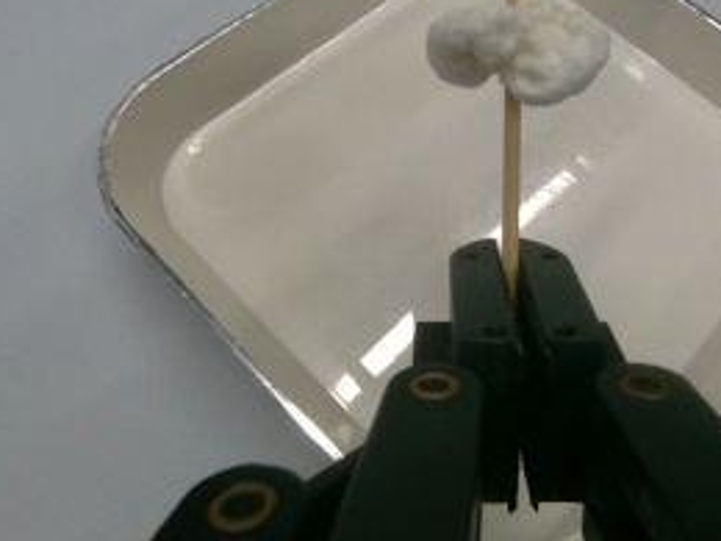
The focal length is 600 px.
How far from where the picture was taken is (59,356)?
145mm

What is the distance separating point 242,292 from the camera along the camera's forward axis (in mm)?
147

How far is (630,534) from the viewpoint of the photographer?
62mm

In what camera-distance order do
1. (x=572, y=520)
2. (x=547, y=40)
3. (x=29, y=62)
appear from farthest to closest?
(x=29, y=62) → (x=572, y=520) → (x=547, y=40)

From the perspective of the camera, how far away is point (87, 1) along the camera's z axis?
185 mm

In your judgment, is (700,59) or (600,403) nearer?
(600,403)

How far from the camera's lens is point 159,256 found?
13.2 centimetres

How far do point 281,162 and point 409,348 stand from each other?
0.195 ft

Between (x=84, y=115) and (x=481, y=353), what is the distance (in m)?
0.138

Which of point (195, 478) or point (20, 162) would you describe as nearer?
point (195, 478)

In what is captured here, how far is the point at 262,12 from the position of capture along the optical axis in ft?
0.518

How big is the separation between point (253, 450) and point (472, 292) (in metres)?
0.070

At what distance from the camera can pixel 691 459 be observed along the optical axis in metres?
0.055

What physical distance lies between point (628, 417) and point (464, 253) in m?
0.046

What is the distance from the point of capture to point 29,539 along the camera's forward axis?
0.429 ft

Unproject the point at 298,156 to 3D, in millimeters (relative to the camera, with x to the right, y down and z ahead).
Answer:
(-16, -30, 161)

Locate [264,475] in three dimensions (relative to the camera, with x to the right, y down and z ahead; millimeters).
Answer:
(-10, 21, 64)

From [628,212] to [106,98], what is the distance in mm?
143

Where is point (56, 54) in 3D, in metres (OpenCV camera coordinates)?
(-0.084, -0.060, 0.178)

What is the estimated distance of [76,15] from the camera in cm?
18.3

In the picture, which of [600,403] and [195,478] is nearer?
[600,403]

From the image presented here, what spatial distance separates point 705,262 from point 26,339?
0.538 ft

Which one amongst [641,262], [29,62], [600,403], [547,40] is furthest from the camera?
[29,62]
